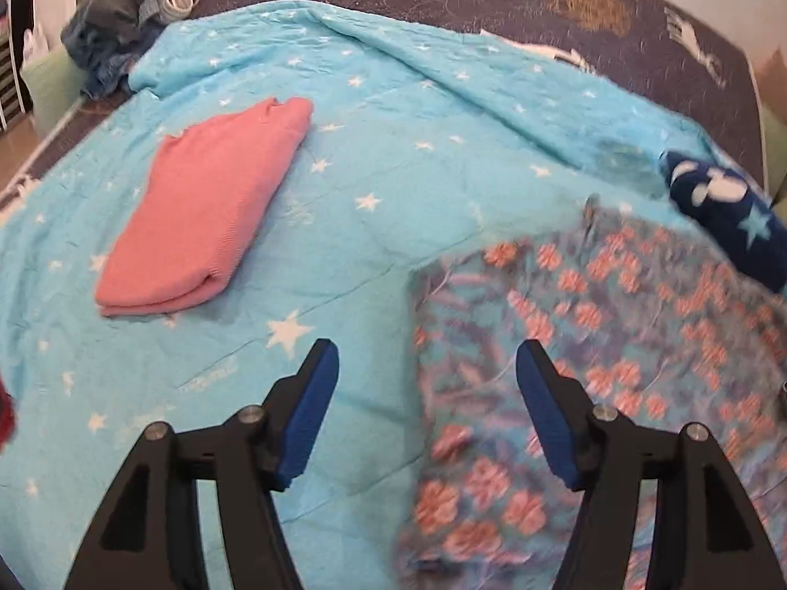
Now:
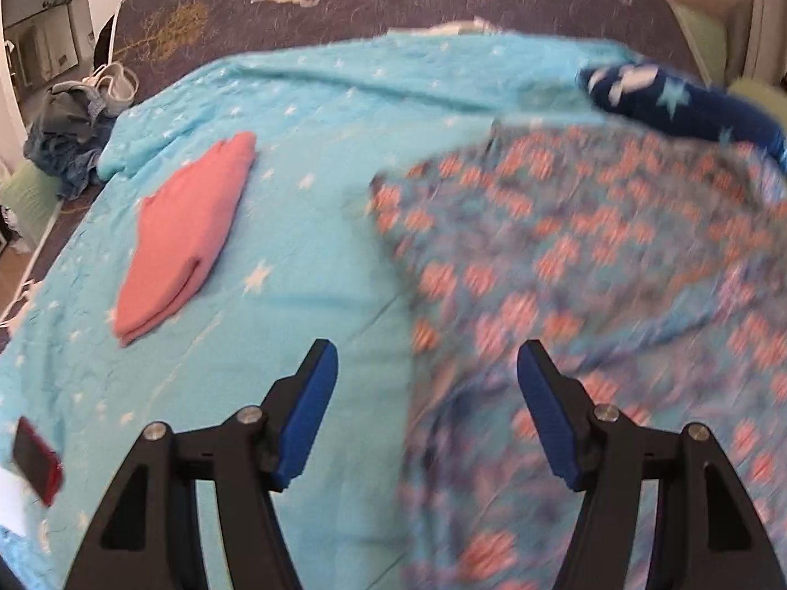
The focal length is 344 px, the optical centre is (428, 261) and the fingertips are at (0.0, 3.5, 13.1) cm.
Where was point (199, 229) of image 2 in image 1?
[224, 211]
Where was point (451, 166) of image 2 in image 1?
[549, 255]
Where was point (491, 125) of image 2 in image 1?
[587, 201]
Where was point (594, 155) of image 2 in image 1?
[676, 274]
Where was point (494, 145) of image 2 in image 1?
[591, 235]
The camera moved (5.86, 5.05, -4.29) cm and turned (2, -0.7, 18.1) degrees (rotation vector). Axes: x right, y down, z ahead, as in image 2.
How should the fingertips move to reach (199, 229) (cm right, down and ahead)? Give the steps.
In image 1: (224, 211)
Lens distortion: too large to triangulate
Estimated depth ~ 23.5 cm
Right of the camera ~ -18.7 cm
Down from the camera ~ -2.6 cm
From the fingertips = (right, down, depth) - fingertips = (-18.7, -2.6, 23.5) - (0.0, 3.5, 13.1) = (-18.7, -6.1, 10.4) cm
Between the fingers? no
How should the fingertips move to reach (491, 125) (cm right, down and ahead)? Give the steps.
In image 1: (587, 201)
Lens distortion: too large to triangulate
Estimated depth ~ 31.9 cm
Right of the camera ~ 6.3 cm
Down from the camera ~ -13.5 cm
From the fingertips = (right, down, depth) - fingertips = (6.3, -13.5, 31.9) - (0.0, 3.5, 13.1) = (6.3, -17.0, 18.8) cm
Between the fingers? no
